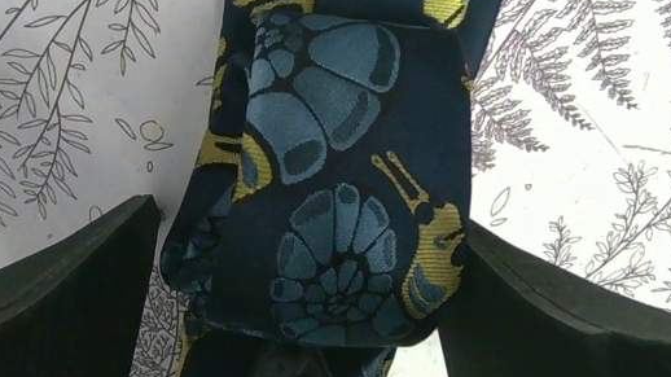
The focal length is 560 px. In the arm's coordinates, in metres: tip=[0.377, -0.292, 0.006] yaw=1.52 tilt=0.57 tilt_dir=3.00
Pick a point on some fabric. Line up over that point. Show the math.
Fabric: pixel (312, 249)
Spot straight below the gripper: (290, 208)
Gap right in the image ≈ 0.003 m
Gap up in the image ≈ 0.010 m, ignoring height (the point only appears below the landing spot because of the viewpoint)
Image right, in the arm's axes = (cos(yaw), sin(yaw)) = (cos(1.52), sin(1.52)) = (0.051, 0.999)
Image up, in the arm's axes = (-sin(yaw), cos(yaw)) = (-0.999, 0.051)
Move = gap right × image right + gap up × image up = 0.003 × (0.051, 0.999) + 0.010 × (-0.999, 0.051) = (-0.010, 0.004) m
New position = tip + move = (0.377, -0.292) + (-0.010, 0.004) = (0.367, -0.288) m
Distance to move = √((-0.010)² + 0.004²) = 0.011 m
Lined up to begin with (within 0.02 m)? 0.011 < 0.02, so yes
